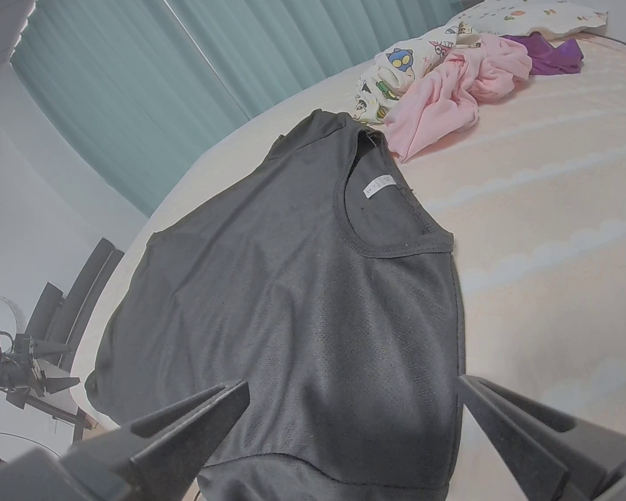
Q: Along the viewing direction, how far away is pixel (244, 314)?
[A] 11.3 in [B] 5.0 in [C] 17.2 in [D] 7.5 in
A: D
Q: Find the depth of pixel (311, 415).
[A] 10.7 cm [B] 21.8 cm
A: A
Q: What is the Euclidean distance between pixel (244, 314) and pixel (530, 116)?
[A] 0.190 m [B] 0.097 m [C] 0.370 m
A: C
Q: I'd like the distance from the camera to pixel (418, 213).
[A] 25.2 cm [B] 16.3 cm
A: B
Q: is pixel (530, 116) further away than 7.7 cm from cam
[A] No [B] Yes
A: B
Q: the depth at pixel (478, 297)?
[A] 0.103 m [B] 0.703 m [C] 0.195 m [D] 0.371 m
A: A
